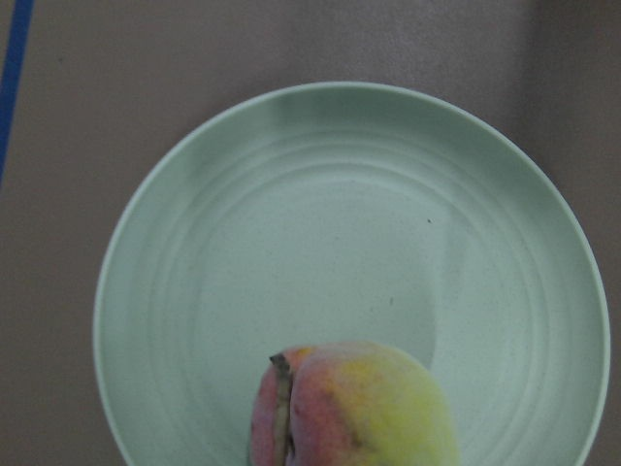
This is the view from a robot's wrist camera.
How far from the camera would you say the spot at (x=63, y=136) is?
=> About 23.1 cm.
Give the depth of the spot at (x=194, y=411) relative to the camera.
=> The camera is 21.6 cm from the spot at (x=194, y=411).
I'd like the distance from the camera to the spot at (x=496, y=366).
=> Depth: 21.9 cm.
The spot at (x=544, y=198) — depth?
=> Around 20.4 cm.
